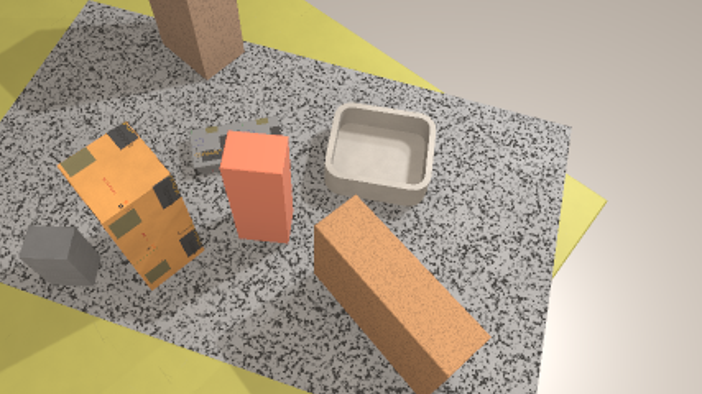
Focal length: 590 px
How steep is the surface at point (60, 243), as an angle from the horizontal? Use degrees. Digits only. 1
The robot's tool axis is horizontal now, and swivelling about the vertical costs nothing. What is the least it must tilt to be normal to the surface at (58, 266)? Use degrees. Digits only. 1
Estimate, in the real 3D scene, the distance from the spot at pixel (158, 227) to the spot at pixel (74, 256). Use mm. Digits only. 102
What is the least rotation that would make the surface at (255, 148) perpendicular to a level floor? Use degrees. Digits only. 90
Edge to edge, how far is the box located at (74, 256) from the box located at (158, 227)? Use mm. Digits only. 20
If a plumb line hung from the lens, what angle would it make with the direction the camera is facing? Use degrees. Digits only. 26
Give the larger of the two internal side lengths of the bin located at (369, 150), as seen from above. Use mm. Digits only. 106
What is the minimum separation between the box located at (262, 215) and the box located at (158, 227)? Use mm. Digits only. 40
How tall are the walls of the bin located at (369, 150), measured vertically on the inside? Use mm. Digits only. 35
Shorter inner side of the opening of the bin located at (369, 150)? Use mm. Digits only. 90
